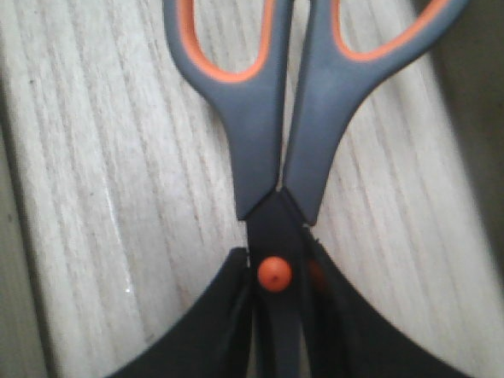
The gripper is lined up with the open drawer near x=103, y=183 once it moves 2.4 inches left and 0.5 inches up.
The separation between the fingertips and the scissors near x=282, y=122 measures 1.7 inches.
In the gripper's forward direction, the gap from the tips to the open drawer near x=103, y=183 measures 1.5 inches.
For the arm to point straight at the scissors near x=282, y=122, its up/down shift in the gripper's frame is 1.7 inches up.
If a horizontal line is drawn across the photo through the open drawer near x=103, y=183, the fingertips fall below it.
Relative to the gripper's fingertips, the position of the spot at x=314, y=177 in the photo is higher.
